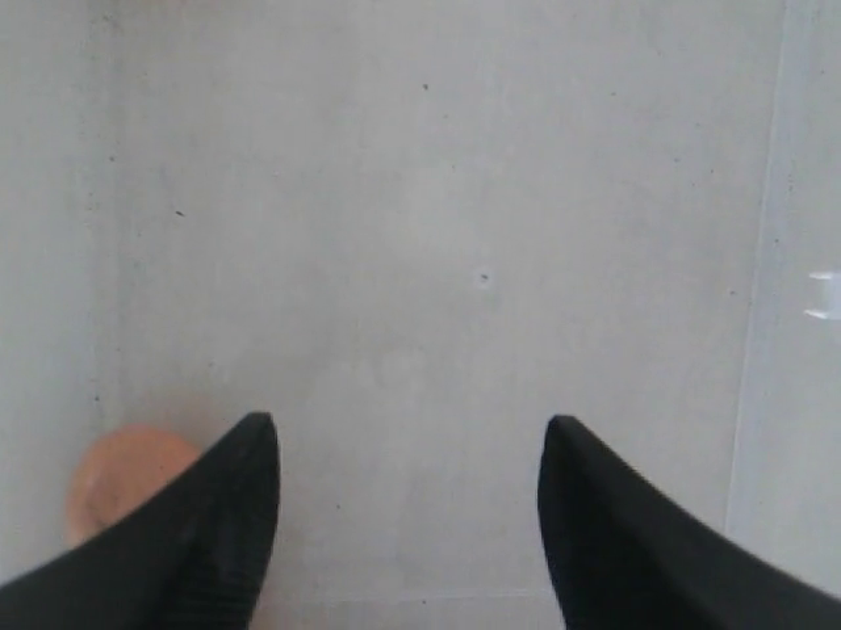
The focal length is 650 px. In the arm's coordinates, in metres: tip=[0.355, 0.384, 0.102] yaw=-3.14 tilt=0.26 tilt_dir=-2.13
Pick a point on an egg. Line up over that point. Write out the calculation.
Egg: pixel (126, 466)
Where the gripper would land: (370, 343)
Gap right in the picture ≈ -0.070 m
Gap up in the picture ≈ -0.028 m
Picture right, in the arm's axes = (cos(yaw), sin(yaw)) = (cos(-3.14), sin(-3.14)) = (-1.000, -0.002)
Picture up, in the arm's axes = (-sin(yaw), cos(yaw)) = (0.002, -1.000)
Move = gap right * picture right + gap up * picture up = -0.070 * (-1.000, -0.002) + (-0.028) * (0.002, -1.000) = (0.070, 0.028) m
New position = tip + move = (0.355, 0.384) + (0.070, 0.028) = (0.425, 0.412) m
Distance to move = sqrt(0.070^2 + 0.028^2) = 0.075 m
Lined up before moving (within 0.02 m)? 0.075 >= 0.02, so no
